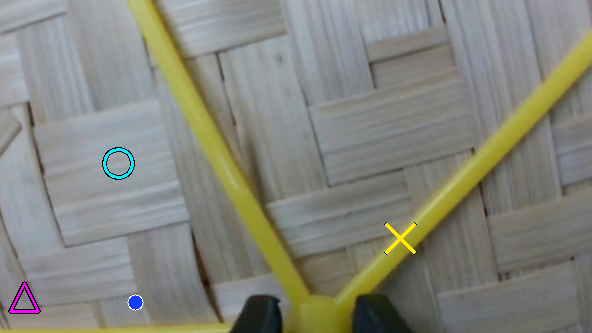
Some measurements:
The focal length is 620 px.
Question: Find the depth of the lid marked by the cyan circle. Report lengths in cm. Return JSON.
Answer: {"result_cm": 12.8}

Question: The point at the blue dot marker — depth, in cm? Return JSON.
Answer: {"result_cm": 13.5}

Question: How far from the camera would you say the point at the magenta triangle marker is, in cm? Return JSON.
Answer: {"result_cm": 13.8}

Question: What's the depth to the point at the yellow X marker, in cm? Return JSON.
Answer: {"result_cm": 12.5}

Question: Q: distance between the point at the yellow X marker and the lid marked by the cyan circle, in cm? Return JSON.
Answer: {"result_cm": 6.0}

